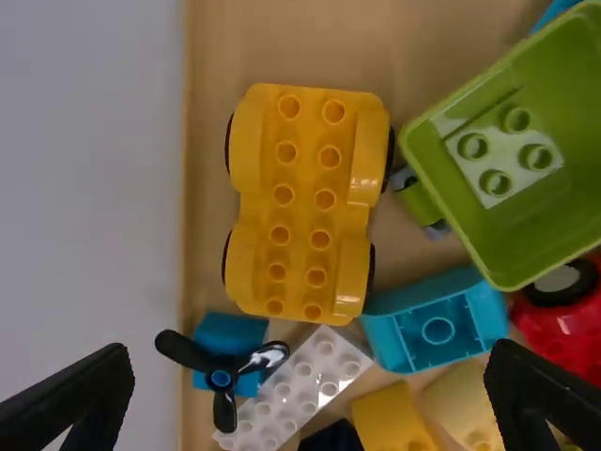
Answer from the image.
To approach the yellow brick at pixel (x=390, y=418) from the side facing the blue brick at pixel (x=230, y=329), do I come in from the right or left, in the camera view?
left

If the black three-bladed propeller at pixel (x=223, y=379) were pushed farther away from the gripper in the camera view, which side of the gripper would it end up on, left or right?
left

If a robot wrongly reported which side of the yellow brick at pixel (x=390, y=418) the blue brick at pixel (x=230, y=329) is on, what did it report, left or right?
right

